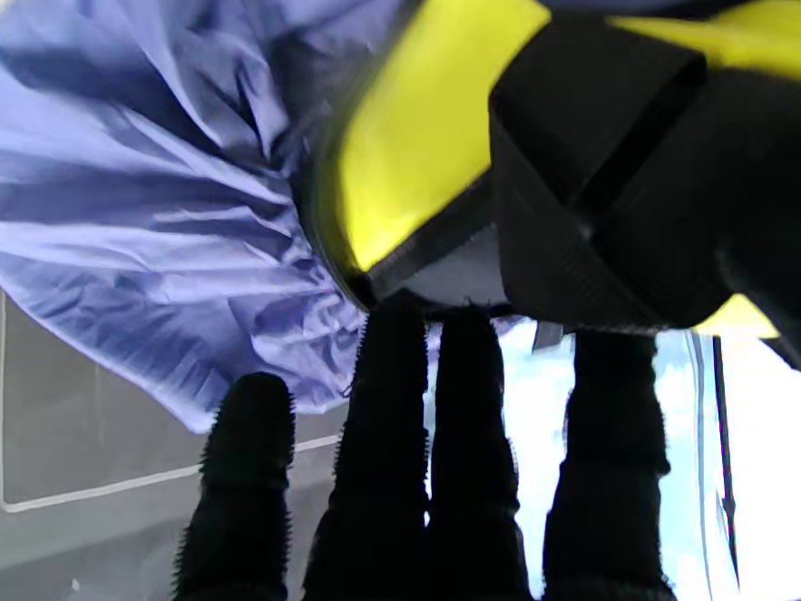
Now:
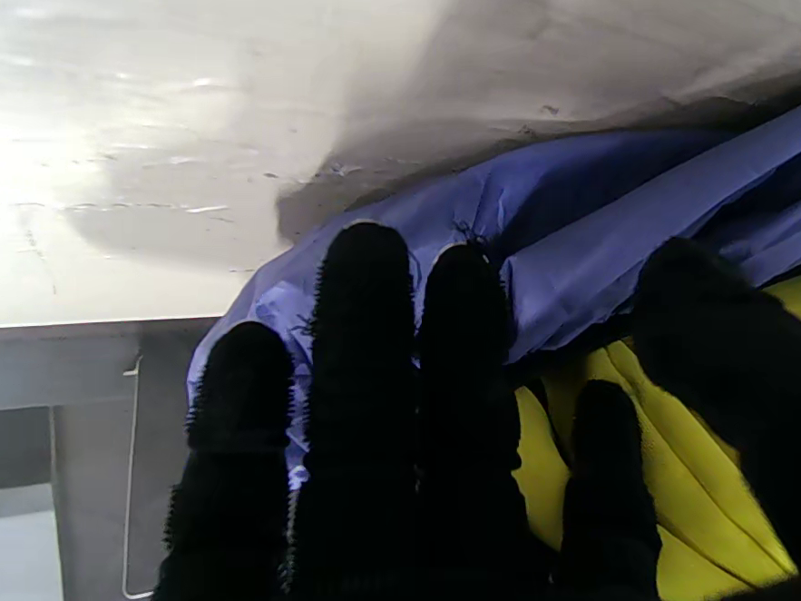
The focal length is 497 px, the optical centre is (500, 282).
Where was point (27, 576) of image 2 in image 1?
out of view
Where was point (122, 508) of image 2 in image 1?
out of view
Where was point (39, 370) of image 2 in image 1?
out of view
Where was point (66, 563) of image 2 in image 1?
out of view
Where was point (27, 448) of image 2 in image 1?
out of view
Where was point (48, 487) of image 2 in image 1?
out of view
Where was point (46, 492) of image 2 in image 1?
out of view
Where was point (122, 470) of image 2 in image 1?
out of view
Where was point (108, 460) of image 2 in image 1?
out of view
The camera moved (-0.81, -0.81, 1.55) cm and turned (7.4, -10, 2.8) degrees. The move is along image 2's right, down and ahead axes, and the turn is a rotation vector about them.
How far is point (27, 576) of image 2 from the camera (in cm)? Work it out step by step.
In image 1: out of view, so can't triangulate
Depth by eye ≈ 38.0 cm
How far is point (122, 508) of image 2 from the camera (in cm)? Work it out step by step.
In image 1: out of view, so can't triangulate
Depth by eye ≈ 40.9 cm
